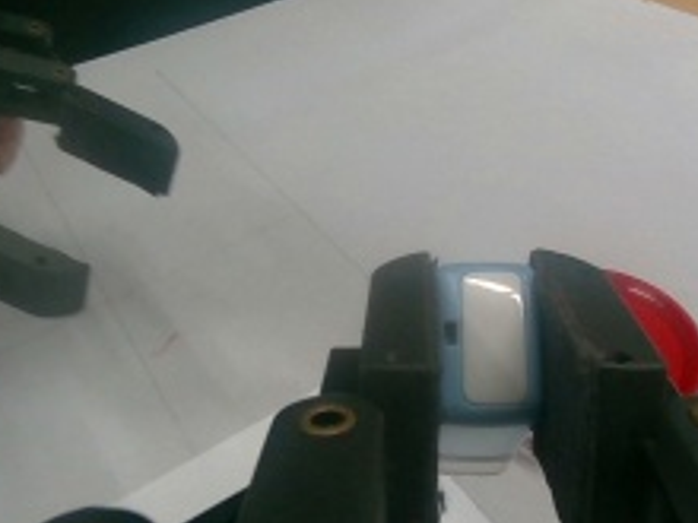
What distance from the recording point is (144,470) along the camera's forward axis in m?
0.233

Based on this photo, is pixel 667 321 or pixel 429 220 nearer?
pixel 667 321

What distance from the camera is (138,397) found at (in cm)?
25.7

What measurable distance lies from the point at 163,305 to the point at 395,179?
0.401ft

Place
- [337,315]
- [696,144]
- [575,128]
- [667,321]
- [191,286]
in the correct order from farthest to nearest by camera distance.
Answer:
1. [575,128]
2. [696,144]
3. [191,286]
4. [337,315]
5. [667,321]

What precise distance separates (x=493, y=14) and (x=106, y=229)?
28.7 centimetres

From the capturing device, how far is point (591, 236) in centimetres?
28.3

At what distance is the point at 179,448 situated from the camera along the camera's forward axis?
0.237 m

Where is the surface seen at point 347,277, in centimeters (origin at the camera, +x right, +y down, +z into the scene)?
(0.0, 0.7, 28.8)

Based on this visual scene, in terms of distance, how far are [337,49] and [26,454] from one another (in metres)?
0.307

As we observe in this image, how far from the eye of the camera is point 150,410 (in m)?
0.252

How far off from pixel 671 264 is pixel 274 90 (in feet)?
0.835

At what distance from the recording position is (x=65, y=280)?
19.5 centimetres

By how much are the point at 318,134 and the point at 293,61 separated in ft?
0.307

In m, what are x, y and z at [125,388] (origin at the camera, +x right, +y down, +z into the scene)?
(-0.081, 0.047, 0.261)

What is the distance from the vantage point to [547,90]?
14.90 inches

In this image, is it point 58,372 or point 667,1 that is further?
point 667,1

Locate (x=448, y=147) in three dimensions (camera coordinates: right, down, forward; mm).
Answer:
(52, -58, 349)

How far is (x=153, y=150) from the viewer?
23.6 centimetres

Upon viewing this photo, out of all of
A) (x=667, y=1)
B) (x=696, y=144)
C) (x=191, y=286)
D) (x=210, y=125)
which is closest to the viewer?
(x=191, y=286)

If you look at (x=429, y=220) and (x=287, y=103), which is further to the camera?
(x=287, y=103)

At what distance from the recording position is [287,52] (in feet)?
1.499

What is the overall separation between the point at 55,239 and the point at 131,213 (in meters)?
0.036
